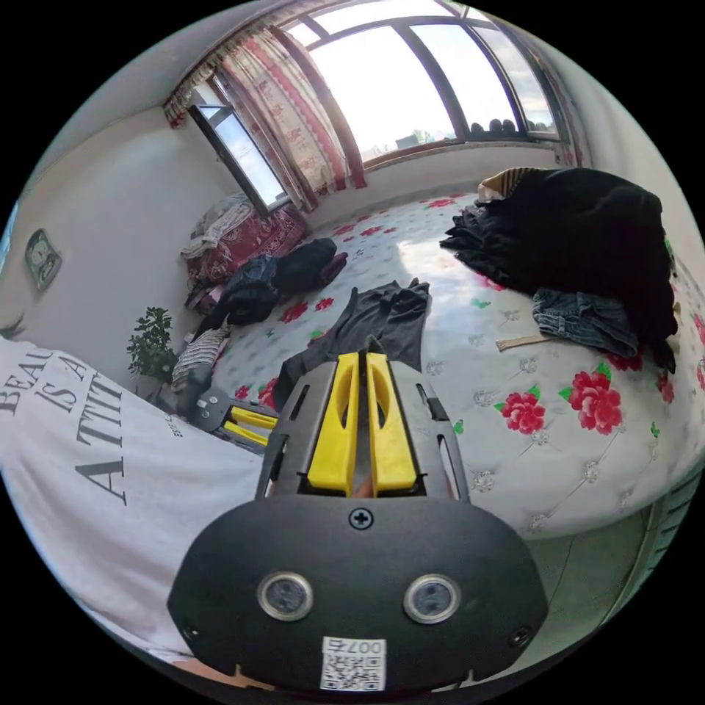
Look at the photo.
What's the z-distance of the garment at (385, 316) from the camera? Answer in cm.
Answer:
The garment at (385, 316) sits about 76.5 centimeters away.
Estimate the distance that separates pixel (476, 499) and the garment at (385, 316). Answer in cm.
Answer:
Close to 64.3 centimeters.
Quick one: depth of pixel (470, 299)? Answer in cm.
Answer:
Approximately 65.7 centimeters.
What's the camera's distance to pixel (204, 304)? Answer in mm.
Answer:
I'd estimate 1736 millimeters.
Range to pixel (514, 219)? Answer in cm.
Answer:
It's about 54.0 centimeters away.
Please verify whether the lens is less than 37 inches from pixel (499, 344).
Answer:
yes
